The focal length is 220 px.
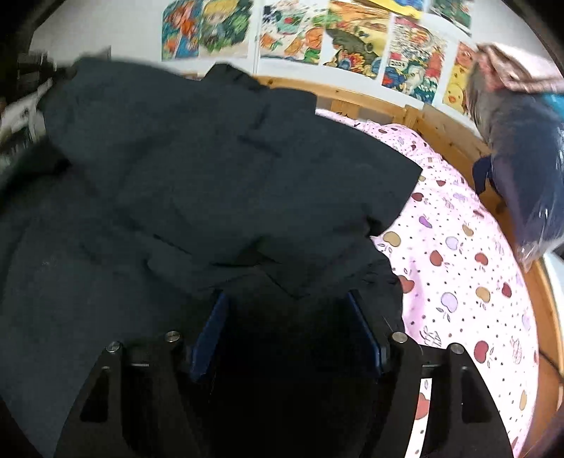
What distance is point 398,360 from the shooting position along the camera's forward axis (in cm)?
6.1

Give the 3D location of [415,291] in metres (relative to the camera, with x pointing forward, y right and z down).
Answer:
(0.151, 0.109, 0.043)

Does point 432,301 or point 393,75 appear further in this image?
point 393,75

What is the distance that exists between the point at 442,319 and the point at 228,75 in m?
0.439

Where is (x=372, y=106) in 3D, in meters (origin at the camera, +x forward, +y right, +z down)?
(0.717, 0.369, -0.544)

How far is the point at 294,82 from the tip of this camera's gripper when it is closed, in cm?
90.6

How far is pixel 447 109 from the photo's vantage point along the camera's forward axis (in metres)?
0.638

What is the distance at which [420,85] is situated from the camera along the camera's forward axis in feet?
2.010

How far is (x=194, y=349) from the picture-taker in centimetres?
6.7

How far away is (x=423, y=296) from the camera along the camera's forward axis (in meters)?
0.146

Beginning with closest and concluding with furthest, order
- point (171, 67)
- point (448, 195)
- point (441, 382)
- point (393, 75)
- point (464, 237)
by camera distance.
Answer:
1. point (441, 382)
2. point (464, 237)
3. point (448, 195)
4. point (393, 75)
5. point (171, 67)

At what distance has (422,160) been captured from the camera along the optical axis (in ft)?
0.901

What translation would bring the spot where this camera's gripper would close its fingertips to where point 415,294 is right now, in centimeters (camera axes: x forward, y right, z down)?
(2.0, 10.7, 0.9)

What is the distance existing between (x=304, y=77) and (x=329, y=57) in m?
0.146

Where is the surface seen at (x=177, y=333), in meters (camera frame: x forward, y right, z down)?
(0.072, -0.041, 0.037)

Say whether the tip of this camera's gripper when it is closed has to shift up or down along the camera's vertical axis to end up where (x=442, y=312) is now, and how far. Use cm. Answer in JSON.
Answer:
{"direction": "down", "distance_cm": 2.3}

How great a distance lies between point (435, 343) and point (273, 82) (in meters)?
0.958

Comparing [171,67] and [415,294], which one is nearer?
[415,294]

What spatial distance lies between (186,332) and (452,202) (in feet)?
0.990

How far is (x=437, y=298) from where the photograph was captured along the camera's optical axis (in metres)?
0.142

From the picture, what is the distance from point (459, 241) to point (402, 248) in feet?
0.248

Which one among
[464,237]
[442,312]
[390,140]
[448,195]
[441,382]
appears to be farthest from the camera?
[390,140]

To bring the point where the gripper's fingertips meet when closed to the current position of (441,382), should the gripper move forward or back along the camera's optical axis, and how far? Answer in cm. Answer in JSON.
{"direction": "back", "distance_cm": 8.0}

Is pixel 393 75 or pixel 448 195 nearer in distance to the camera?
pixel 448 195

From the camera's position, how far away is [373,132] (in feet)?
1.066

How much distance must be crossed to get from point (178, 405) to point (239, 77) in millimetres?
428

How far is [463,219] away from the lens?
7.52 inches
